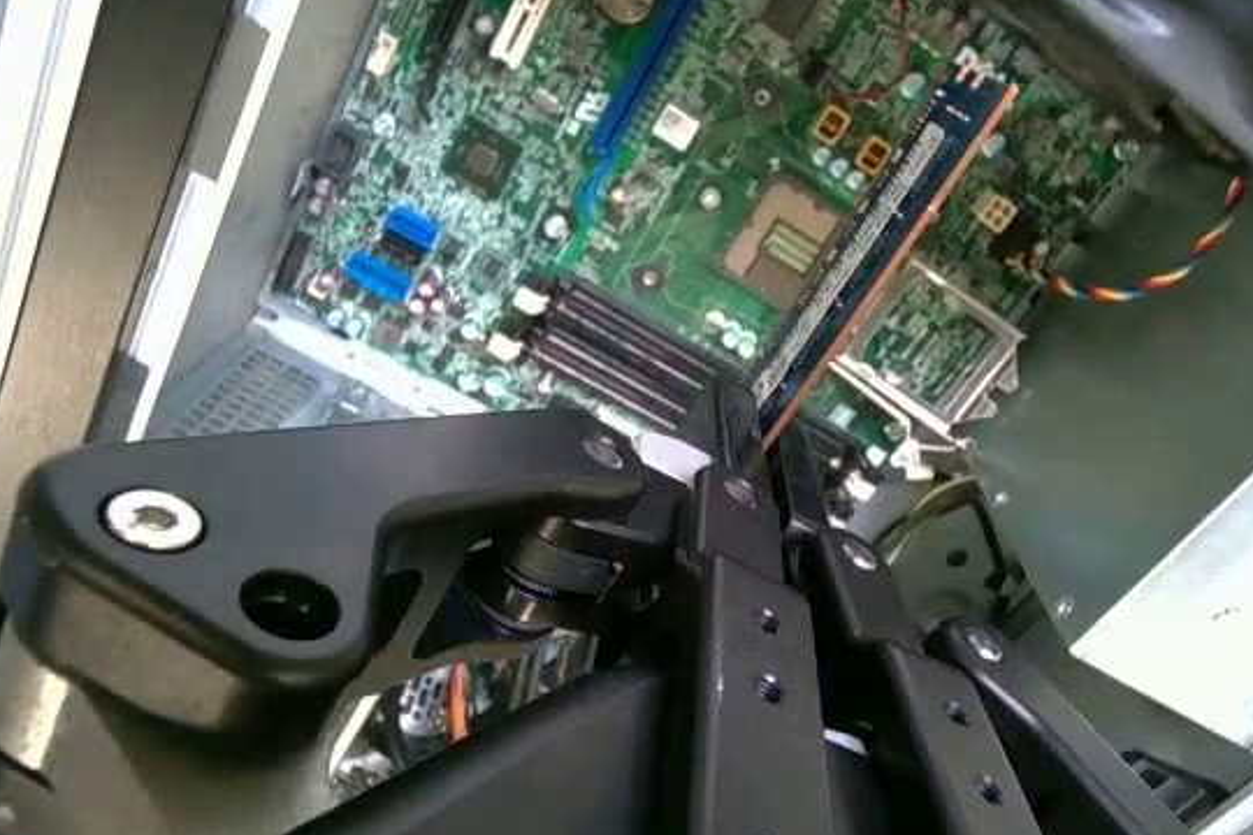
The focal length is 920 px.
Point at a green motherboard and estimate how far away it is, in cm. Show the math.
Position in the image: (794, 73)
Edges: (314, 163), (1124, 163)
Size in pixels = 1124 - 314 = 810 px
True size ~ 28.5 cm
Depth = focal length * true size / size in pixels = 920 * 28.5 / 810 = 32.4 cm
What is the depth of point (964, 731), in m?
0.09
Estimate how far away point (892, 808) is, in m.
0.09
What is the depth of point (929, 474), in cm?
38.5
